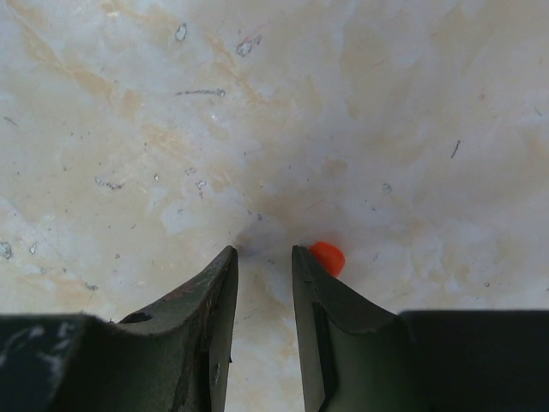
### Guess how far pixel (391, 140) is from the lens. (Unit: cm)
Depth: 13.4 cm.

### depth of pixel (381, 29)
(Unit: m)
0.122 m.

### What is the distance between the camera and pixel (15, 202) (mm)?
I'd say 149 mm.

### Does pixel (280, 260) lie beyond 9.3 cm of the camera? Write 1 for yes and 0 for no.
1

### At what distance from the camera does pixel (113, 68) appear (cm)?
12.9 cm or so.

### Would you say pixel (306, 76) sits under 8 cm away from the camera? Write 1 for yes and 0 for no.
0

